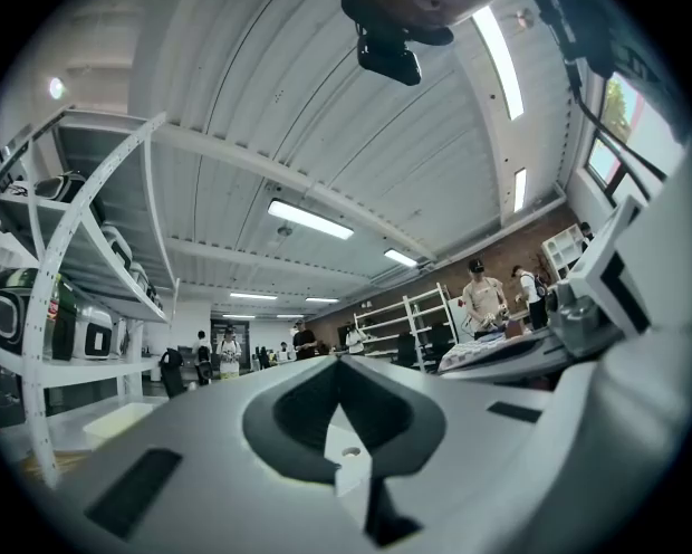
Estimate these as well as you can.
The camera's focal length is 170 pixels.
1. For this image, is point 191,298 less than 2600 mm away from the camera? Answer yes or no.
No
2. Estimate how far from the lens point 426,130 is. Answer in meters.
Approx. 1.390 m
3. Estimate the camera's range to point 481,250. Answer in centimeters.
Approx. 373.3 cm
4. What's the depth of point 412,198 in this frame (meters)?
Approx. 2.389 m
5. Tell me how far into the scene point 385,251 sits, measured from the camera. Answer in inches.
Approx. 123.0 in
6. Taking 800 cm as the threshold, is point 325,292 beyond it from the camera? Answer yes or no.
No
